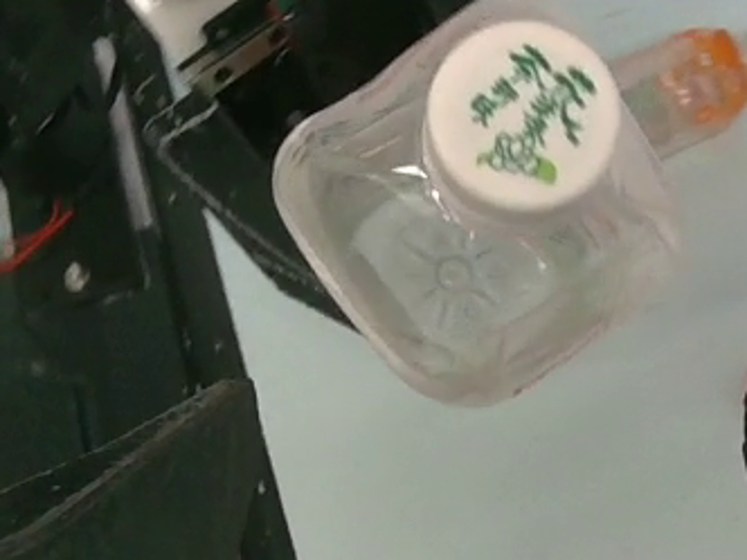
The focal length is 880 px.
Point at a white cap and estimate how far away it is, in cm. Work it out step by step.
Position in the image: (523, 109)
Endpoints: (424, 134), (623, 105)
Size in pixels = sqrt((623 - 424)**2 + (134 - 105)**2) = 201 px
Actual size ~ 3.0 cm
Distance from the camera = focal length * actual size / size in pixels = 880 * 3.0 / 201 = 13.1 cm
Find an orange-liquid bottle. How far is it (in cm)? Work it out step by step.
Position in the image: (687, 86)
Endpoints: (686, 33), (728, 128)
Size in pixels = sqrt((728 - 686)**2 + (128 - 33)**2) = 104 px
Actual size ~ 6.5 cm
Distance from the camera = focal length * actual size / size in pixels = 880 * 6.5 / 104 = 55.0 cm
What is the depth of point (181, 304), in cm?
52.5
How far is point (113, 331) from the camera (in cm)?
50.9
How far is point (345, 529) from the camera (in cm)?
46.2
